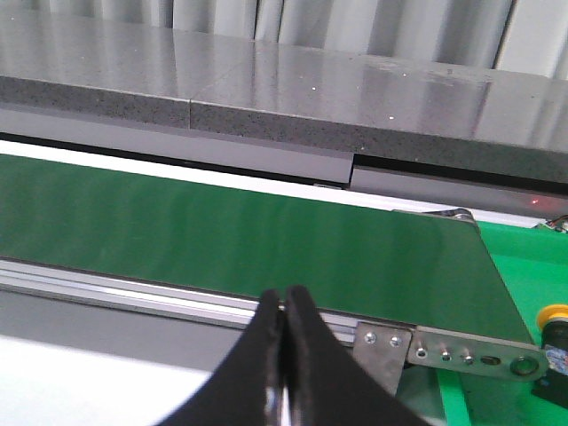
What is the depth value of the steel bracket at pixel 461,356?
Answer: 270 mm
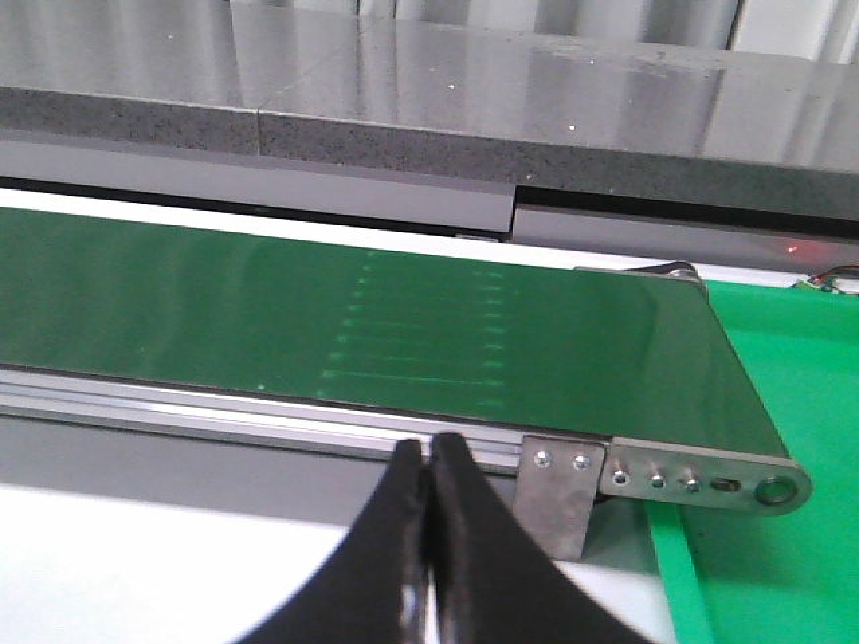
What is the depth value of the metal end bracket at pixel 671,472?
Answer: 269 mm
